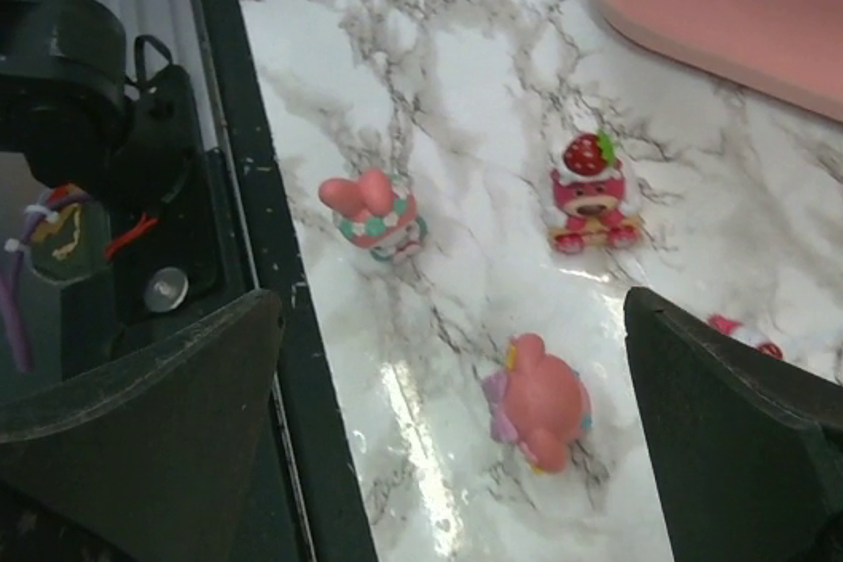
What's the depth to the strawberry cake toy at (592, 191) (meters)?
~0.305 m
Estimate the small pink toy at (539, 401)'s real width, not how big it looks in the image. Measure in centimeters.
~4.5 cm
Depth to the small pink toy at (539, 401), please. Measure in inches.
~10.3 in
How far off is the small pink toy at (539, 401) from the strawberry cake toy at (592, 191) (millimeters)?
~105 mm
